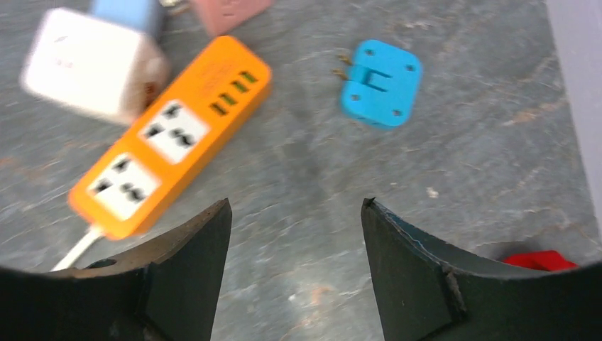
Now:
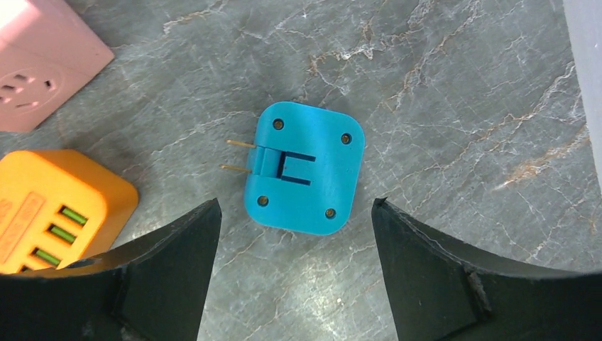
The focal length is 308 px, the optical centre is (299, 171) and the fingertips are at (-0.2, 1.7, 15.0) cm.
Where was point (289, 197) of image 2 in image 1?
[372, 98]
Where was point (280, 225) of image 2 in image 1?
[365, 114]
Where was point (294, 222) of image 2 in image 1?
[374, 113]
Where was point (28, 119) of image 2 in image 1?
[222, 28]
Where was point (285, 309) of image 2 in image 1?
[356, 183]
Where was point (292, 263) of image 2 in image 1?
[364, 151]
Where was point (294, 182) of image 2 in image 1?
[375, 89]
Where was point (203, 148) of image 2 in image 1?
[315, 67]
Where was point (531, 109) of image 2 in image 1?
[528, 75]
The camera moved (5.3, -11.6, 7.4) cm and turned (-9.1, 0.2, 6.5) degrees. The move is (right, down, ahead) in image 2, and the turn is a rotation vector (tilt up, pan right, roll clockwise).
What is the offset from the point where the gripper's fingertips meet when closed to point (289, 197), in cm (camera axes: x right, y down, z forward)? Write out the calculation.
Match in image 1: (372, 98)
Lens distortion: small
With the camera's turn undone = (372, 98) rotated by (9.1, -0.2, -6.5) degrees = (363, 36)
Parallax in y = 36 - 197 = -161 px
Pixels from centre = 36 - 171 = -135 px
Depth = (focal length * move down - pixels from centre * move ahead) / parallax = (308 * (-11.6) - (-135) * 7.4) / (-161) = (-3572.8 - (-999)) / (-161) = -2573.8 / (-161) = 16.0 cm
Right of the camera = (x - centre x) * depth / focal length = (289 - 299) * 16.0 / 308 = -0.5 cm
Down from the camera = (y - centre y) * depth / focal length = (197 - 171) * 16.0 / 308 = 1.4 cm
From the fingertips = (right, down, depth) - fingertips = (-0.5, 1.4, 16.0) - (-0.2, 1.7, 15.0) = (-0.3, -0.3, 1.0) cm
Between the fingers? maybe
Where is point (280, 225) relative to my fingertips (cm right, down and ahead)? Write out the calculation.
Match in image 1: (365, 114)
Lens distortion: small
With the camera's turn undone = (365, 114) rotated by (9.1, -0.2, -6.5) degrees = (357, 54)
Parallax in y = 54 - 225 = -171 px
Pixels from centre = 54 - 171 = -117 px
Depth = (focal length * move down - pixels from centre * move ahead) / parallax = (308 * (-11.6) - (-117) * 7.4) / (-171) = (-3572.8 - (-865.8)) / (-171) = -2707 / (-171) = 15.8 cm
Right of the camera = (x - centre x) * depth / focal length = (280 - 299) * 15.8 / 308 = -1.0 cm
Down from the camera = (y - centre y) * depth / focal length = (225 - 171) * 15.8 / 308 = 2.8 cm
From the fingertips = (right, down, depth) - fingertips = (-1.0, 2.8, 15.8) - (-0.2, 1.7, 15.0) = (-0.8, 1.1, 0.8) cm
Between the fingers? maybe
